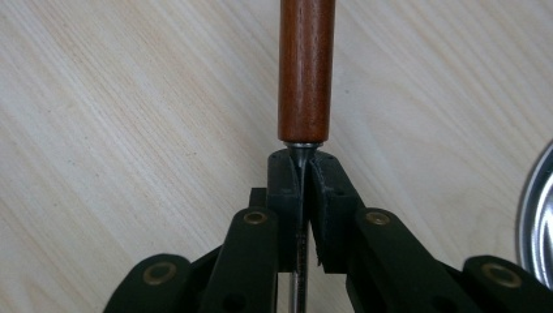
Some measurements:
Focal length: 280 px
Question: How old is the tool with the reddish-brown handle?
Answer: I can't tell its age from the photo.

Question: I need to know: is the handle at (307, 67) nearer the camera than the point at (480, 178) is?
Answer: Yes

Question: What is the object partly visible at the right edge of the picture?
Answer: It is a shiny, rounded metal object, cut off by the edge of the picture.

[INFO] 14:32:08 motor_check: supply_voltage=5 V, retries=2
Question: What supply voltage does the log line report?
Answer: 5 V

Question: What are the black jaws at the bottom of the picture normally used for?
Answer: Gripping and holding things

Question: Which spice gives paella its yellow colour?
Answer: Saffron

